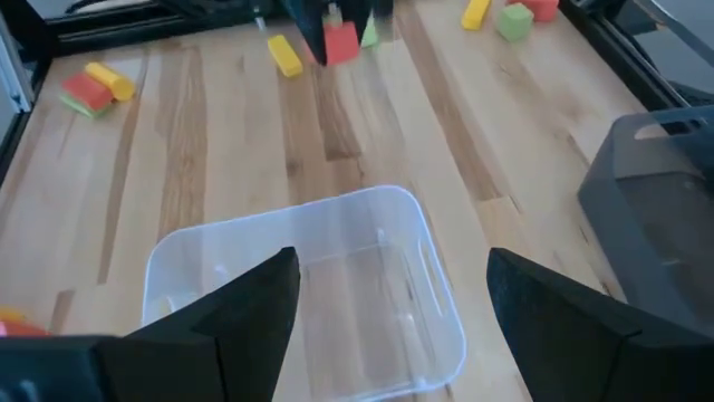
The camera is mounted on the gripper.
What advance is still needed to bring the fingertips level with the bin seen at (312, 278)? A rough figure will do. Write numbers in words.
Seven inches.
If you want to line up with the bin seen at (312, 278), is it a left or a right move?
Left.
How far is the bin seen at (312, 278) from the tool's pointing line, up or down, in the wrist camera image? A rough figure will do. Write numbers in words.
Down: five inches.
